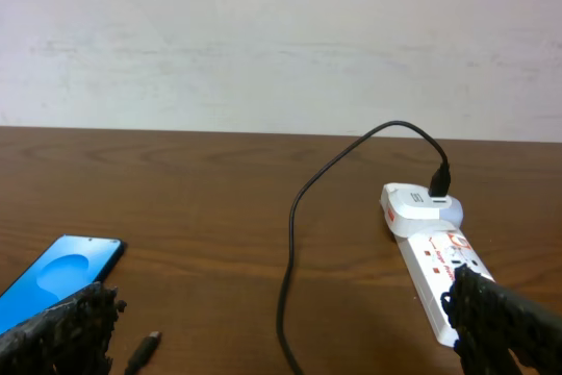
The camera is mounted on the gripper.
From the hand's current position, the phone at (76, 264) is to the left.
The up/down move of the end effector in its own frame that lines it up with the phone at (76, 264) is 129 millimeters down.
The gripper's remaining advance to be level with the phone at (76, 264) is 186 millimeters.
